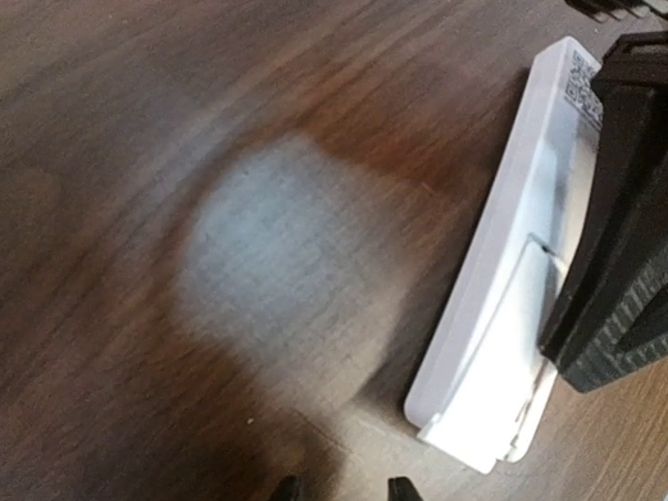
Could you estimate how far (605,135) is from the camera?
10.2 centimetres

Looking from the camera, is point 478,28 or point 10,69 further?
point 478,28

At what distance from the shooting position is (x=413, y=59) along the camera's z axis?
0.139 m

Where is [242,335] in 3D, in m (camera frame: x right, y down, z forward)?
(-0.024, 0.022, 0.111)

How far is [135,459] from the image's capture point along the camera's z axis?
98mm

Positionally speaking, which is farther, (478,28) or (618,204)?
(478,28)

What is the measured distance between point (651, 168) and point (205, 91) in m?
0.126

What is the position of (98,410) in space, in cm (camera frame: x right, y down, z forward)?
(-6.3, 4.2, 9.8)

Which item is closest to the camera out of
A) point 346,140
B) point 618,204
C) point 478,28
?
point 618,204

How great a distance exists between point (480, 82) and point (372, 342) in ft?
0.332

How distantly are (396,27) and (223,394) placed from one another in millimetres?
133

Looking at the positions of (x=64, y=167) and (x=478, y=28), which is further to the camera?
(x=478, y=28)

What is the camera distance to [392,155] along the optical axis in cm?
13.0

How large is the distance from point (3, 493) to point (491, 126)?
0.649 ft

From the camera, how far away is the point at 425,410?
0.105 meters

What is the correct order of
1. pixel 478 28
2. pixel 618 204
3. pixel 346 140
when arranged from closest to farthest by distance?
pixel 618 204, pixel 346 140, pixel 478 28

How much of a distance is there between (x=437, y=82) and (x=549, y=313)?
0.085 m

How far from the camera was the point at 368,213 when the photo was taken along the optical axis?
12.5cm

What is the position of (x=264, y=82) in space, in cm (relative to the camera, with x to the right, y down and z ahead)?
(-2.1, -5.1, 12.4)

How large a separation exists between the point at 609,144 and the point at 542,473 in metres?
0.112

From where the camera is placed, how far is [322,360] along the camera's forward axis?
0.378ft

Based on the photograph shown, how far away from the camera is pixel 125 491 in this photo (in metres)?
0.096

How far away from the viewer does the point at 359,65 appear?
0.133 metres
